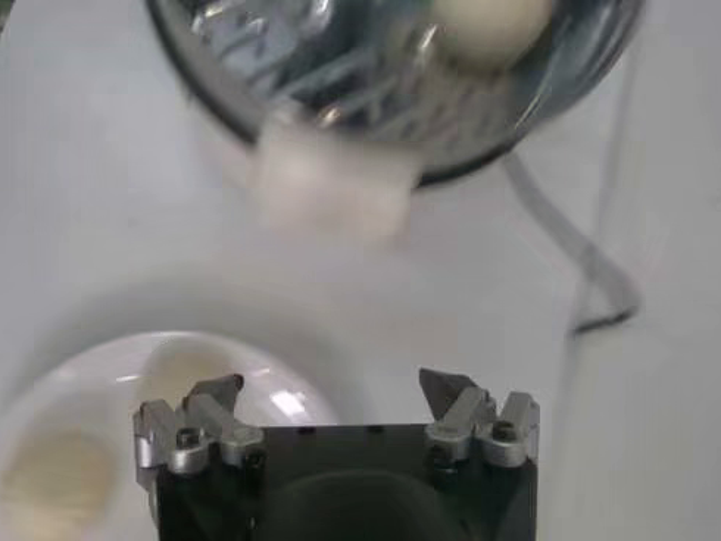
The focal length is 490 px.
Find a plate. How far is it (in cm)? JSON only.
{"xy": [81, 382], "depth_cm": 38.6}
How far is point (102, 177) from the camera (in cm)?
42.5
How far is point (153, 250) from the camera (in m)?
0.425
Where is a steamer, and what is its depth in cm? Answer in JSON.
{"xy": [214, 74], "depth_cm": 29.6}
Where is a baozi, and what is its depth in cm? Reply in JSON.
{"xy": [486, 22], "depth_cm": 29.4}
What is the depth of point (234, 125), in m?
0.288
